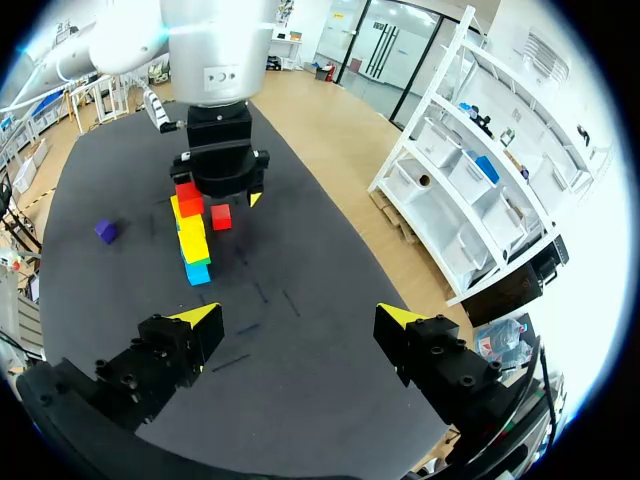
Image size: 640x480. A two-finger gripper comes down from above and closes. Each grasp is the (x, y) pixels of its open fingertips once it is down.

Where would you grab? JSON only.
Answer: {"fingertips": [[206, 212], [239, 226]]}

